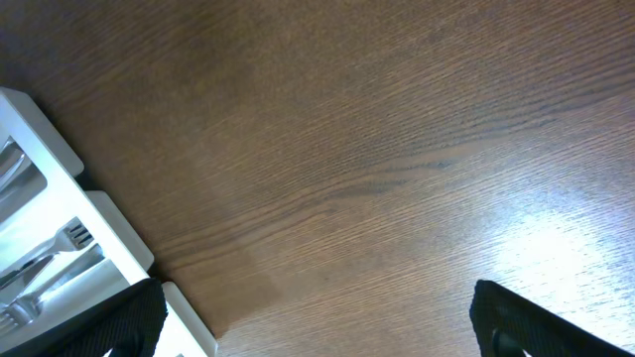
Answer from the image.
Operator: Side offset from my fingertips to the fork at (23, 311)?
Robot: left by 0.300 meters
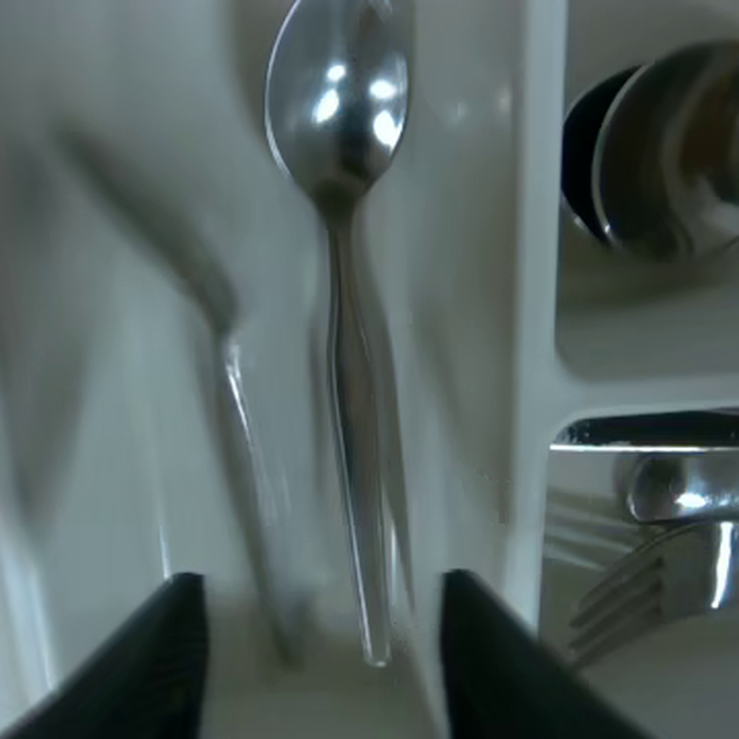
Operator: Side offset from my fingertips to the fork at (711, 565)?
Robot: right by 0.098 meters
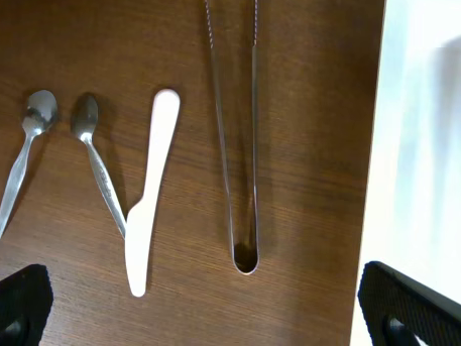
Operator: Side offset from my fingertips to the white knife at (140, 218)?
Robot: left by 0.056 meters
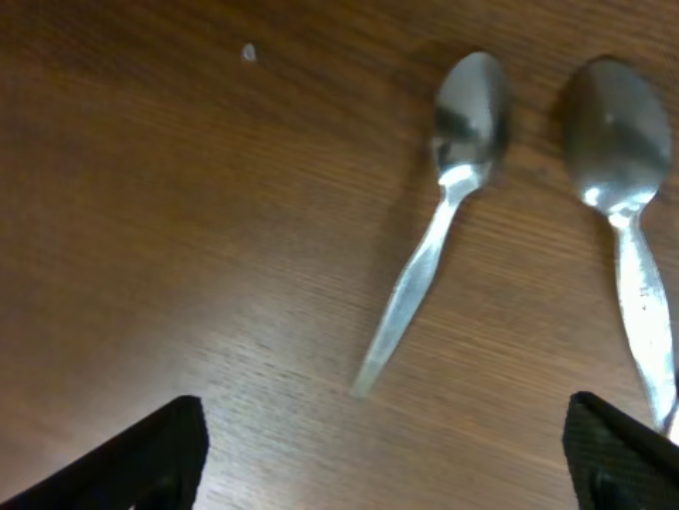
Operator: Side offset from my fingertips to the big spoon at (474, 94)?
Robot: right by 0.027 meters
